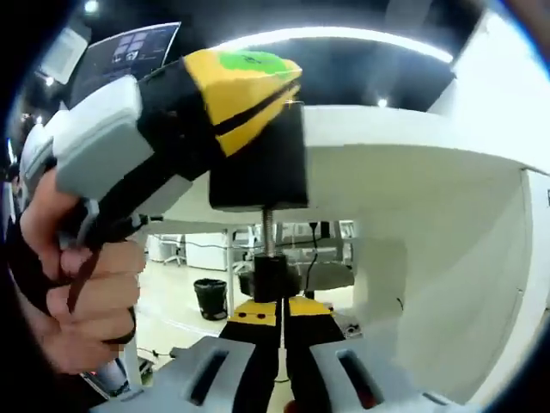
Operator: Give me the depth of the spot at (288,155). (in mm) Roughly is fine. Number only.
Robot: 81
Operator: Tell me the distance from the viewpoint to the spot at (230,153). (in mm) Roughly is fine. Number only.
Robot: 83
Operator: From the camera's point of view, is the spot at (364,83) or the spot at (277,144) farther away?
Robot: spot at (364,83)
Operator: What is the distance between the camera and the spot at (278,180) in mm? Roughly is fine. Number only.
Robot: 81
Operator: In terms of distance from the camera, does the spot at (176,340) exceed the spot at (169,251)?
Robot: Nope.
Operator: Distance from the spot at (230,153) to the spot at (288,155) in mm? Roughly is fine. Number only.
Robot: 28
